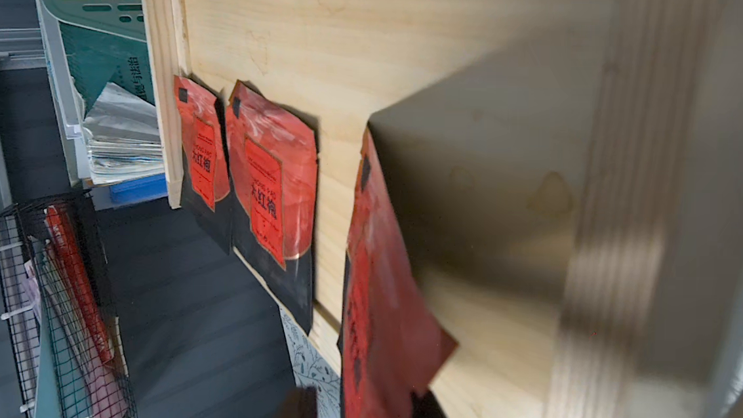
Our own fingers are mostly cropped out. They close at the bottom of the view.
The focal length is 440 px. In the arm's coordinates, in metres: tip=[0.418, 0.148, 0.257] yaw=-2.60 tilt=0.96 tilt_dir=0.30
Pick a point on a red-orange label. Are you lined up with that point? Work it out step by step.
Red-orange label: pixel (265, 168)
Where the gripper would land, going straight down: (468, 349)
Offset right in the image: about -0.108 m
Offset up in the image: about 0.021 m
Image right, in the arm's axes = (cos(yaw), sin(yaw)) = (cos(-2.60), sin(-2.60)) = (-0.857, -0.516)
Image up, in the arm's axes = (-sin(yaw), cos(yaw)) = (0.516, -0.857)
Move = offset right * image right + offset up * image up = -0.108 * (-0.857, -0.516) + 0.021 * (0.516, -0.857) = (0.103, 0.038) m
New position = tip + move = (0.418, 0.148) + (0.103, 0.038) = (0.521, 0.186) m
Length of the move = sqrt(0.103^2 + 0.038^2) = 0.110 m
Lined up (within 0.02 m)? 0.110 >= 0.02, so no
